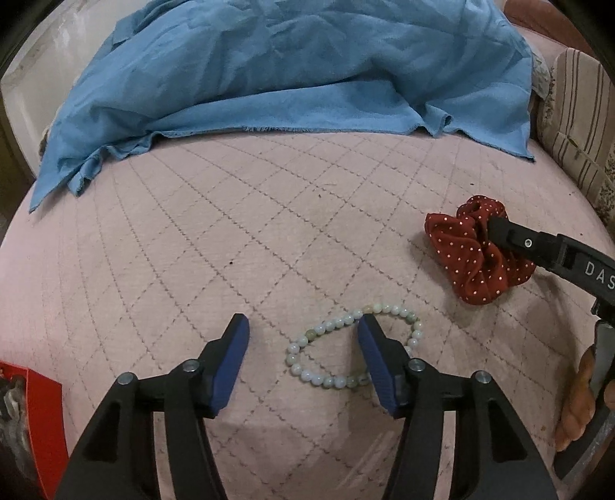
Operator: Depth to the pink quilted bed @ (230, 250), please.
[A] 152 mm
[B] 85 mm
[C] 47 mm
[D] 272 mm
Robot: [A] 152 mm
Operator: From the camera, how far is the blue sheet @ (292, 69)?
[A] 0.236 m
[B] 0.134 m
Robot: [A] 0.236 m
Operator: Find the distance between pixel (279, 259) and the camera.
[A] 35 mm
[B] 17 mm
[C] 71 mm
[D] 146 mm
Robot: [D] 146 mm
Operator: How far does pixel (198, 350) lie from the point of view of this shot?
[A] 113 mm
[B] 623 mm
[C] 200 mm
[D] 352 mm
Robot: [A] 113 mm
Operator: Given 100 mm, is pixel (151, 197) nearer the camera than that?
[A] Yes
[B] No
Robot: [B] No
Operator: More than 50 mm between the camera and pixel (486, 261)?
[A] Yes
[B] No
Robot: [A] Yes
